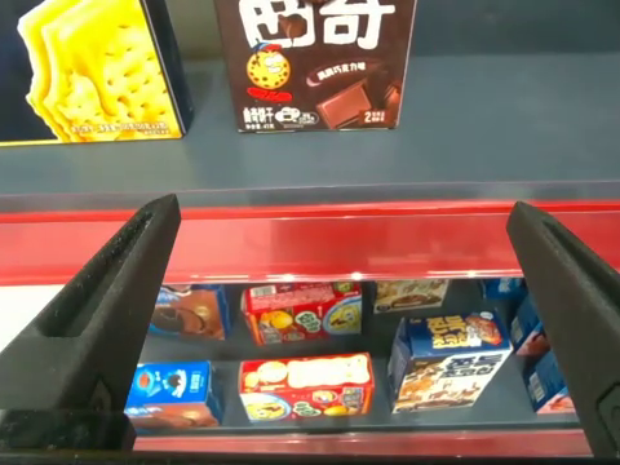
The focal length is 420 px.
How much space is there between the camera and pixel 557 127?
237 mm

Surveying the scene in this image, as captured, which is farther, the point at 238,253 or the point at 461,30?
the point at 461,30

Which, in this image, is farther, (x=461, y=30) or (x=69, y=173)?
(x=461, y=30)

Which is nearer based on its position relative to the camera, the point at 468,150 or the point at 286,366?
the point at 468,150

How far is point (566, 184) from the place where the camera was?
20.9 centimetres

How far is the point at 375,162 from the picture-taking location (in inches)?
8.61

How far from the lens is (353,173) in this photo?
21.4cm

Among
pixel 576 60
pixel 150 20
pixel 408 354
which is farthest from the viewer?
pixel 408 354

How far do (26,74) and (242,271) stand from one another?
0.147 meters

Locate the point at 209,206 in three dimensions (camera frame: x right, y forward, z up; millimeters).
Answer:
(-51, 214, 13)

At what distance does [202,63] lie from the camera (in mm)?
284

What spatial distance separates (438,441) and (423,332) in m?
0.173

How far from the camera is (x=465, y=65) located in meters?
0.282

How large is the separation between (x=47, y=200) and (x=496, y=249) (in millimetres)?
229

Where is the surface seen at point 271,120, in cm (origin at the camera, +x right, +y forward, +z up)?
(-2.1, 22.9, 6.0)

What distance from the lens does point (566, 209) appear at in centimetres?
21.1

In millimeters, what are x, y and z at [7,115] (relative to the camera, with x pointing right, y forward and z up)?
(-165, 227, 63)

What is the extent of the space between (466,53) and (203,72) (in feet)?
0.592

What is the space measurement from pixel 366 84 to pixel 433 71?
0.089m

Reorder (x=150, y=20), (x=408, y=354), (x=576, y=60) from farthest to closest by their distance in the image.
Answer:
1. (x=408, y=354)
2. (x=576, y=60)
3. (x=150, y=20)

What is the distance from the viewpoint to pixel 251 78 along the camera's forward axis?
0.211 metres

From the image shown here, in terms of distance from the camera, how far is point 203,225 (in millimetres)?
209

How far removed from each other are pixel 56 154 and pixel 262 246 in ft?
0.432
